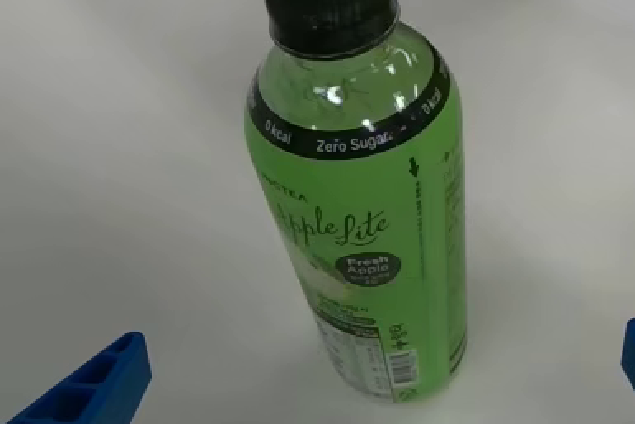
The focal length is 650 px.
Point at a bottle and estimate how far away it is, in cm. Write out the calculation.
Location: (360, 185)
Edge pixels: (251, 157), (462, 154)
Size in the image = √((462 − 251)² + (157 − 154)²) = 211 px
Actual size ≈ 5.9 cm
Depth = focal length × actual size ÷ size in the image = 650 × 5.9 ÷ 211 = 18.2 cm
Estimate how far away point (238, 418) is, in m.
0.283
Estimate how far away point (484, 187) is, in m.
0.357
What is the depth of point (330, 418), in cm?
28.1
